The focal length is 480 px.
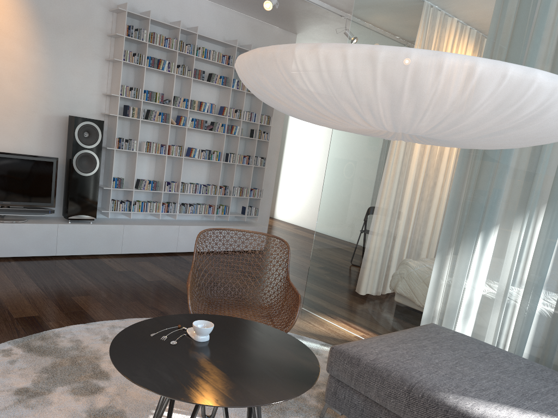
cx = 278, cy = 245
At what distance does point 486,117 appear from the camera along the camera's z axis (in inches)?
59.4

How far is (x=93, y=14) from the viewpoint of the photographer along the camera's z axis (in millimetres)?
4585

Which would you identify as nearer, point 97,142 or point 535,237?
point 535,237

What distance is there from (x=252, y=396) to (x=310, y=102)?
105 cm

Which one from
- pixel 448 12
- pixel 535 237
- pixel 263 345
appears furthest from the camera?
pixel 448 12

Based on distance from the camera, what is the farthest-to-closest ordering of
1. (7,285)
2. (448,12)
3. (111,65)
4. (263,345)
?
(111,65) > (7,285) > (448,12) > (263,345)

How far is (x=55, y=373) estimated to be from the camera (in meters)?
2.51

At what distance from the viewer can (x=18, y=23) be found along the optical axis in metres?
4.21

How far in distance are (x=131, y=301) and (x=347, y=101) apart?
271 cm

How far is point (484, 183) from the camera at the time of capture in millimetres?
2984

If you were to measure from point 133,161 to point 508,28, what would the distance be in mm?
3630

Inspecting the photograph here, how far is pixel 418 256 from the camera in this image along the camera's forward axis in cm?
334

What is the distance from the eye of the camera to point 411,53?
1.35 meters

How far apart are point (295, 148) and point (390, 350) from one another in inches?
276

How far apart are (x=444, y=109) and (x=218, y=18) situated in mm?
4646

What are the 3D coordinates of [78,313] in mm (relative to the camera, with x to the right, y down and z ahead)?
(-1387, 476, 3338)

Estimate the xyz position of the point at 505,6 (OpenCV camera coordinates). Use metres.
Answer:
(1.35, -1.43, 2.87)

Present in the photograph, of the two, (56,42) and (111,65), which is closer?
(56,42)

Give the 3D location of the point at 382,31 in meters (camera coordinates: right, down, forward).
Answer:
(0.76, -1.57, 3.53)

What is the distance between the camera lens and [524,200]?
2808 mm

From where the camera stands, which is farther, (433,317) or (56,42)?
(56,42)

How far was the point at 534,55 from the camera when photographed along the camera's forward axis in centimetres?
276

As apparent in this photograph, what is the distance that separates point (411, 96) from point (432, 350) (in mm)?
1454
